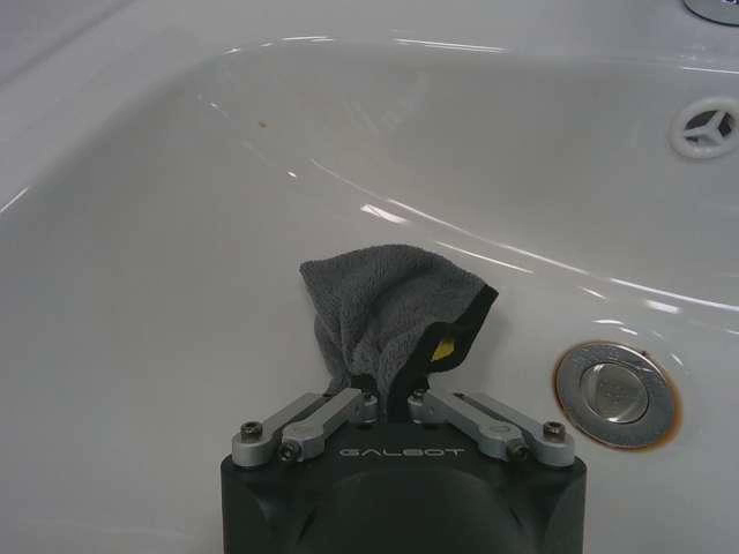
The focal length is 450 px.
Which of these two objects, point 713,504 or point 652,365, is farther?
point 652,365

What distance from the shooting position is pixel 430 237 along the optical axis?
0.966 feet

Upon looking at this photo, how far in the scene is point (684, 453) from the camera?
22.7 cm

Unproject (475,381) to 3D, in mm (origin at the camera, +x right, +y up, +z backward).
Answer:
(64, -58, -257)

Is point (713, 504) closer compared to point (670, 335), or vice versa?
point (713, 504)

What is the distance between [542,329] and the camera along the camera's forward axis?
26.9cm

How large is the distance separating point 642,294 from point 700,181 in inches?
2.82

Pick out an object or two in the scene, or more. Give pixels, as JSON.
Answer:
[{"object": "towel", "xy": [387, 305]}]

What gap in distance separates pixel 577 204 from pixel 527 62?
84 mm

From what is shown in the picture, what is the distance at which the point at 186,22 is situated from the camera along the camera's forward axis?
304mm

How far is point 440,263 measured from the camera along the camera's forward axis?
227mm

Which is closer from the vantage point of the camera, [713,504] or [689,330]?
[713,504]

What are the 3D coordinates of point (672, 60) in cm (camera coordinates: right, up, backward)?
(14.6, 10.3, -20.9)

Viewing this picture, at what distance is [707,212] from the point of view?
22.7cm

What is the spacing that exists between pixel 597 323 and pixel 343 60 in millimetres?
217

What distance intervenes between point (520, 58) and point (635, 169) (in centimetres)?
8.3

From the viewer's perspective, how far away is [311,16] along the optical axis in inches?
10.89

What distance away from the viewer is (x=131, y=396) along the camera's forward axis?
0.854 feet
